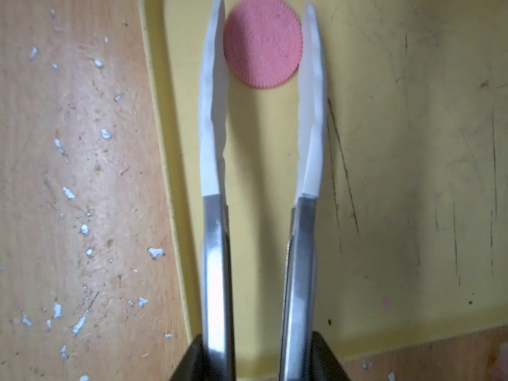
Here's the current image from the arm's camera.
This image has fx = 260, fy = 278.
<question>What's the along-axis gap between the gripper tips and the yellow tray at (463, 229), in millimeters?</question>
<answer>The yellow tray at (463, 229): 83 millimeters.</answer>
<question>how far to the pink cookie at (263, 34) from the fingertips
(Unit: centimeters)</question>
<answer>Roughly 13.7 centimeters.</answer>
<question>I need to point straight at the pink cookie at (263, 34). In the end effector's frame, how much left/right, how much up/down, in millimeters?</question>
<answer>Move 5 millimeters to the right and 101 millimeters up.</answer>
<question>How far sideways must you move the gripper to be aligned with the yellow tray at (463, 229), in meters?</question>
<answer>Something like 0.140 meters to the right.</answer>
